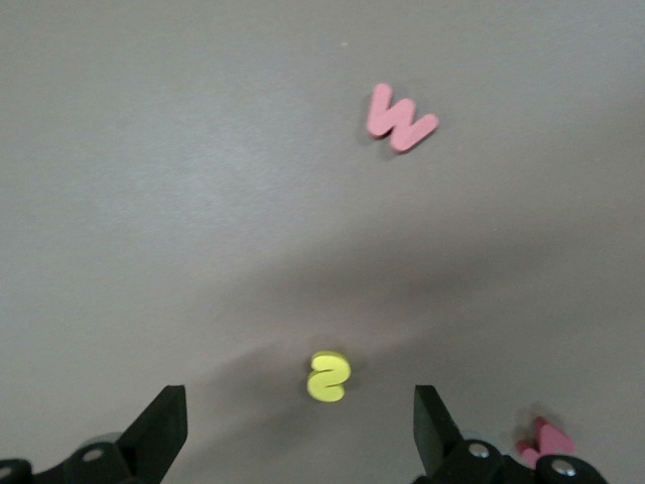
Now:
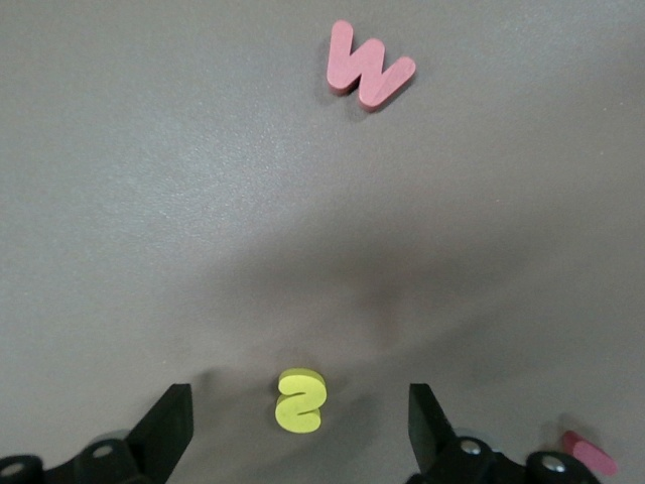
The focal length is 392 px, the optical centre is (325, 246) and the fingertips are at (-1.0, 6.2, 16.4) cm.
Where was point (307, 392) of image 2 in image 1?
[335, 370]
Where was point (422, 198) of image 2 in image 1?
[436, 222]
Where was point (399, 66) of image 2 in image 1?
[425, 120]
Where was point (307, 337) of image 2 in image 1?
[337, 326]
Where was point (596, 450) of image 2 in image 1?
[559, 433]
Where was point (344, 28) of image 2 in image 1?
[384, 89]
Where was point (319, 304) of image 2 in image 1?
[348, 301]
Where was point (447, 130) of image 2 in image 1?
[459, 171]
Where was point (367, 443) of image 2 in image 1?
[379, 415]
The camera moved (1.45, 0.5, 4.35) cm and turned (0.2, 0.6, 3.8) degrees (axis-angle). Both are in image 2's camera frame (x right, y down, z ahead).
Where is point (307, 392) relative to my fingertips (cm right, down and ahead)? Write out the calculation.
In image 1: (335, 370)
Lens distortion: small
Corrected for the turn = (335, 370) rotated by (-0.2, -0.6, -3.8) degrees = (339, 371)
Parallax in x = 339 − 307 = 32 px
Pixels from centre = 339 − 325 = 14 px
Depth = (focal length × move right − pixels from centre × move ahead) / parallax = (392 × 1.45 − 14 × 4.35) / 32 = (568.4 − 60.9) / 32 = 507.5 / 32 = 15.9 cm
Right of the camera = (x − centre x) × depth / focal length = (307 − 325) × 15.9 / 392 = -0.7 cm
Down from the camera = (y − centre y) × depth / focal length = (392 − 246) × 15.9 / 392 = 5.9 cm
Offset = (right, down, depth) − fingertips = (-0.7, 5.9, 15.9) − (-1.0, 6.2, 16.4) = (0.3, -0.3, -0.5) cm
Would the fingertips close on that exact spot? yes
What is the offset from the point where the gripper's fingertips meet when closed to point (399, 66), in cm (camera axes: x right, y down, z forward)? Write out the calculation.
In image 1: (425, 120)
Lens distortion: small
Corrected for the turn = (425, 120) rotated by (-0.2, -0.6, -3.8) degrees = (412, 116)
Parallax in y = 116 − 66 = 50 px
Pixels from centre = 116 − 246 = -130 px
Depth = (focal length × move down − pixels from centre × move ahead) / parallax = (392 × 0.5 − (-130) × 4.35) / 50 = (196 − (-565.5)) / 50 = 761.5 / 50 = 15.2 cm
Right of the camera = (x − centre x) × depth / focal length = (399 − 325) × 15.2 / 392 = 2.9 cm
Down from the camera = (y − centre y) × depth / focal length = (66 − 246) × 15.2 / 392 = -7.0 cm
Offset = (right, down, depth) − fingertips = (2.9, -7.0, 15.2) − (-1.0, 6.2, 16.4) = (3.9, -13.2, -1.2) cm
Would the fingertips close on that exact spot? no
